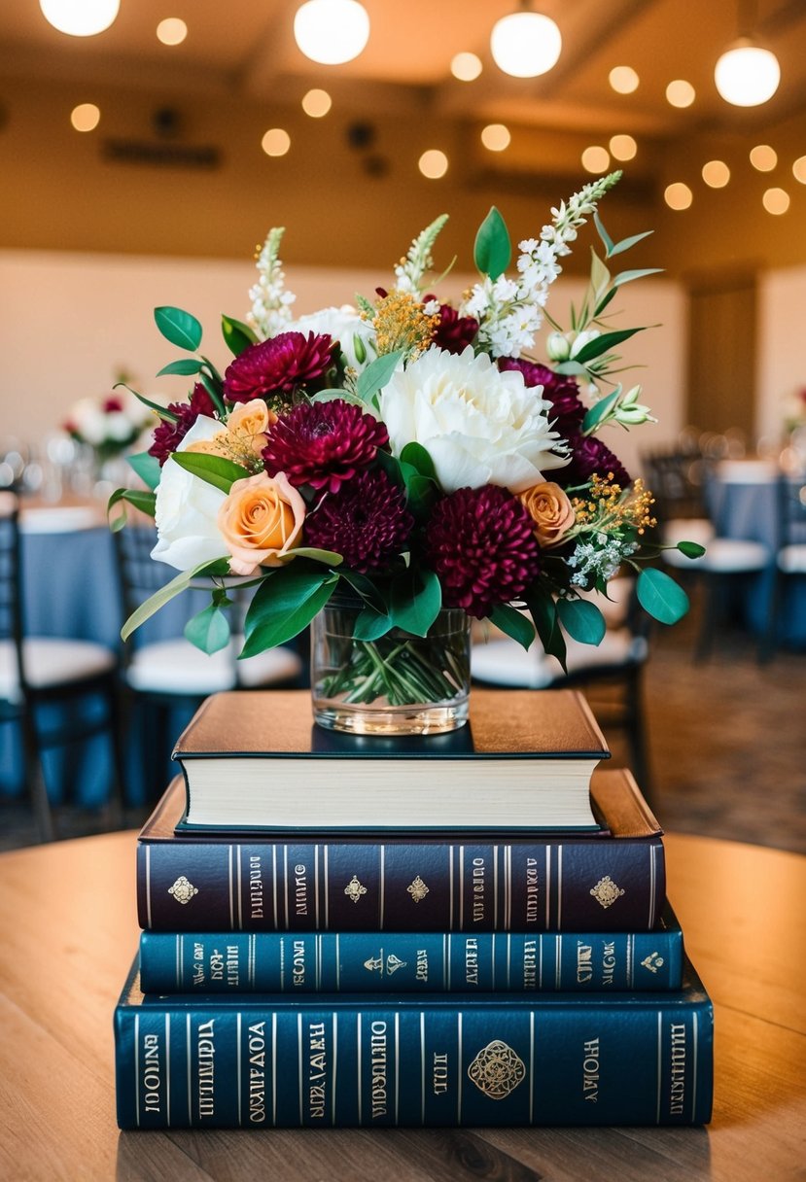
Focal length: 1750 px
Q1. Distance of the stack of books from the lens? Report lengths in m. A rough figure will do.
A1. approximately 0.78 m

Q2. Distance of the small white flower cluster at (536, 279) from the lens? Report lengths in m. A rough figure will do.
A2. approximately 0.81 m

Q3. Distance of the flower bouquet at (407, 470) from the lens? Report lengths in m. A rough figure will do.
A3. approximately 0.77 m

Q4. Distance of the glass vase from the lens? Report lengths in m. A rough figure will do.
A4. approximately 0.83 m

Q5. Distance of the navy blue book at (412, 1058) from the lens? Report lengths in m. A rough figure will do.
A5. approximately 0.76 m

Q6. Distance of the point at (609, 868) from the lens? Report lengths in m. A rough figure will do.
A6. approximately 0.77 m

